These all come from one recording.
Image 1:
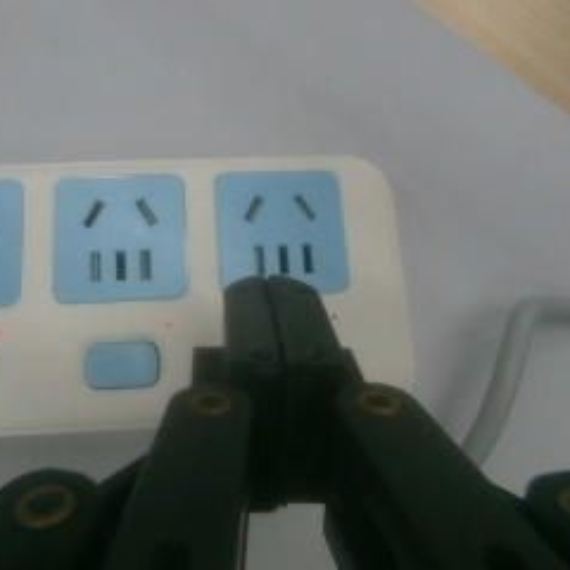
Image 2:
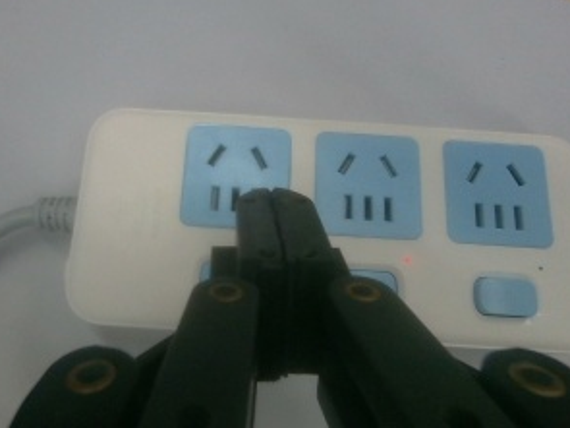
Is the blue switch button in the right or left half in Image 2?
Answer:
Right.
